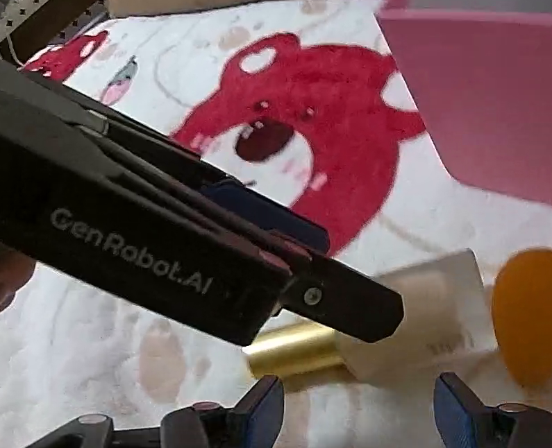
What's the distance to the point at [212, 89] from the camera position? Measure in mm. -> 447
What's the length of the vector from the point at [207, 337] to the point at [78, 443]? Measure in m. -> 0.192
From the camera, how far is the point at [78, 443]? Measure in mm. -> 79
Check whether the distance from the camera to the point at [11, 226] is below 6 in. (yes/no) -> Yes
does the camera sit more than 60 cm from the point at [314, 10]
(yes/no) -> No
